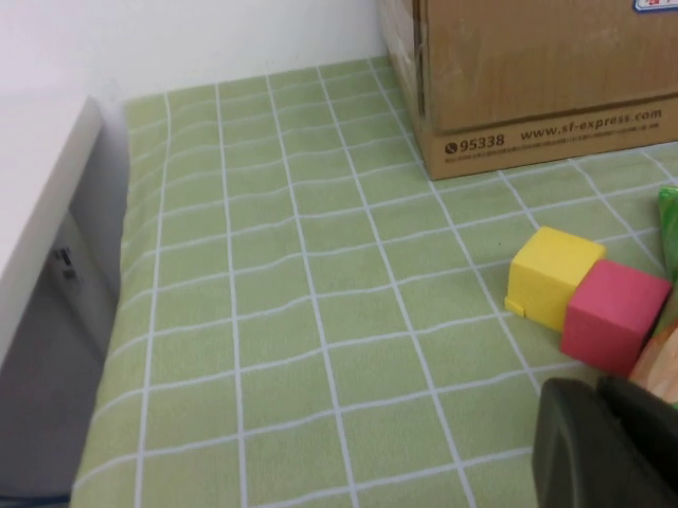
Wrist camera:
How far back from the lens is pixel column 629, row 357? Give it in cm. 30.5 cm
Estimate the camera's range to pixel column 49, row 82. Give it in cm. 61.9 cm
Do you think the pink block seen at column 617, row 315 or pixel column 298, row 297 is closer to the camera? the pink block seen at column 617, row 315
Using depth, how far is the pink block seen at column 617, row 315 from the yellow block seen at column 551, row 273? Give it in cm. 4.0 cm
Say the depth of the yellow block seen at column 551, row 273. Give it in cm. 32.8 cm
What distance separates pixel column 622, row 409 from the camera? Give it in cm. 9.8 cm
